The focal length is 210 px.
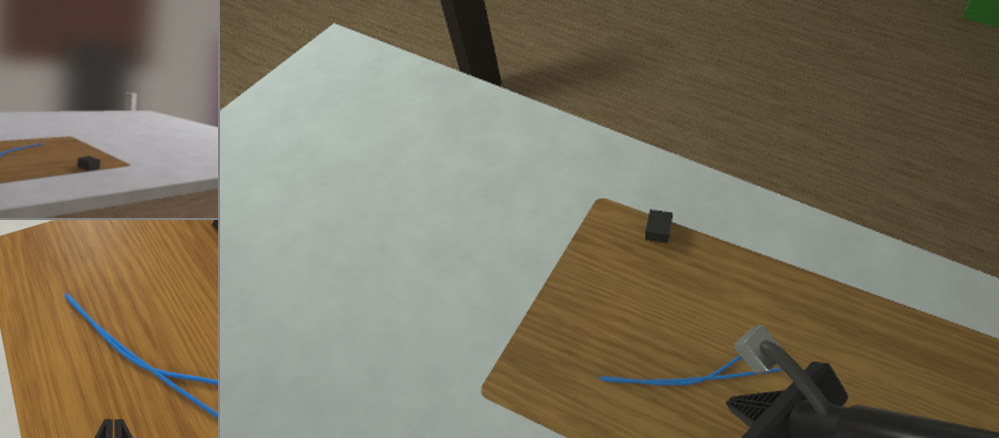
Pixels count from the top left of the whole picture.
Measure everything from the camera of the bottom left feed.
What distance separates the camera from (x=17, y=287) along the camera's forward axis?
0.911ft

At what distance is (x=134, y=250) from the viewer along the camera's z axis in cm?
29.4

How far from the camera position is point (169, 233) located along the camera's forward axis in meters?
0.304

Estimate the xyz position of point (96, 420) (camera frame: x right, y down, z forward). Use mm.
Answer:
(-12, 89, 204)

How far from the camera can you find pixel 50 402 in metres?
0.214

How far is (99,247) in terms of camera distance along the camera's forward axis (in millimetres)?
299

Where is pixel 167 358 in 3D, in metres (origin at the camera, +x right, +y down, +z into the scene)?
(0.063, 0.031, 0.227)

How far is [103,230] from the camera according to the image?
0.312 metres

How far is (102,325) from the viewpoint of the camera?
24.8 cm

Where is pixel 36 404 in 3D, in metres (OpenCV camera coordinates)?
(-0.073, 0.076, 0.214)

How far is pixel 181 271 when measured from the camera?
27.5cm

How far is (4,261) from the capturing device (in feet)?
0.975
